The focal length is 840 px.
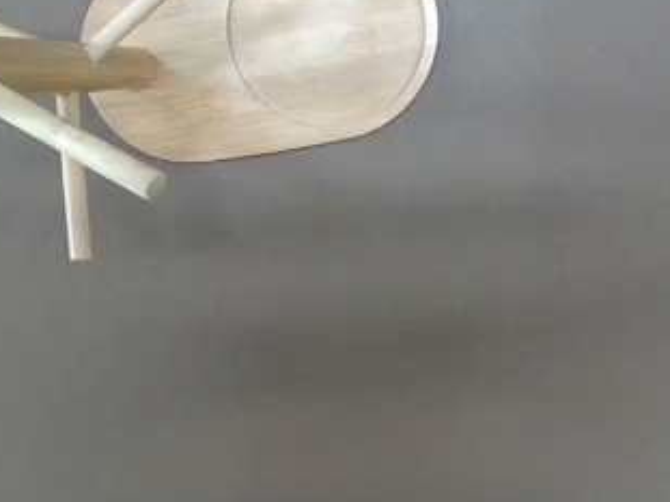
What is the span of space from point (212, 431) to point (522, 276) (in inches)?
9.08

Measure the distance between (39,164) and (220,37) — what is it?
142mm

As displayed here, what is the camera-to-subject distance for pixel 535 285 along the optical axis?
0.539 meters

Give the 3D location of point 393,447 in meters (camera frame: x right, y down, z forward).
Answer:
(0.040, 0.132, 0.567)

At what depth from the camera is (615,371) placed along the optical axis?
1.801 ft

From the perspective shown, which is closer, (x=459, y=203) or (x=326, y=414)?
(x=459, y=203)

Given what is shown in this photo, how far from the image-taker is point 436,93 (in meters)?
0.515

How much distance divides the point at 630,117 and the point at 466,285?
5.86 inches

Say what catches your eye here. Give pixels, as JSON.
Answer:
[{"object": "rack", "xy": [123, 52]}]

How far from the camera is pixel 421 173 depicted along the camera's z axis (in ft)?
1.725

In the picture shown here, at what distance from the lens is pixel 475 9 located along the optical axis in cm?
50.3

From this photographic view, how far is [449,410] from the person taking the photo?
559 mm

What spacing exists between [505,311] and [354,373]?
0.108 m

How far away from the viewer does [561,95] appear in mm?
512

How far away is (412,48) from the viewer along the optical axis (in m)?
0.499

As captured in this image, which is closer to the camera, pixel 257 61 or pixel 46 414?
pixel 257 61

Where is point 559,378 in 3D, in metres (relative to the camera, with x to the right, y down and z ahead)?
(0.150, 0.084, 0.552)
